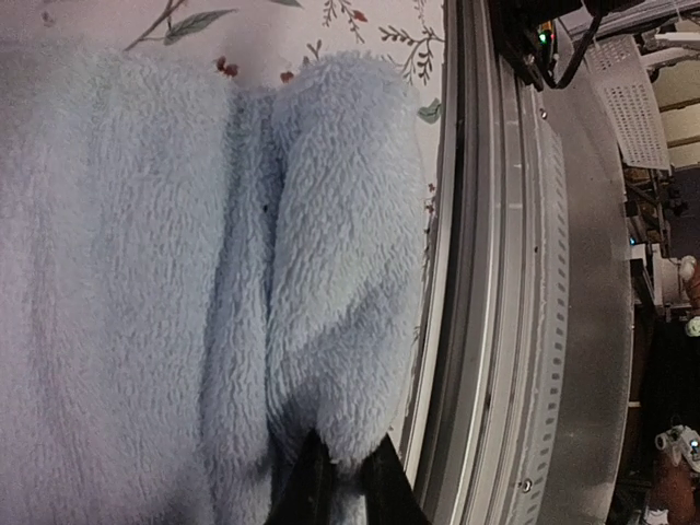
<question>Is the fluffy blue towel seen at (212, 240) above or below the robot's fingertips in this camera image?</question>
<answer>In the camera image, the fluffy blue towel seen at (212, 240) is above the robot's fingertips.</answer>
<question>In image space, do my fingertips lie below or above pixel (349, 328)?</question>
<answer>The fingertips appear below pixel (349, 328) in the image.</answer>
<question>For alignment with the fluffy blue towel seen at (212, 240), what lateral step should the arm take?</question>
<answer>3.5 cm to the left or so.</answer>
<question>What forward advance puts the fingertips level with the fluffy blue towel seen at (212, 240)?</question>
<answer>About 2.3 cm, forward only.</answer>
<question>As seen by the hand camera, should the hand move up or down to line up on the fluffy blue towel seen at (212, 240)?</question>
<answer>Shift up, then it points at the fluffy blue towel seen at (212, 240).</answer>
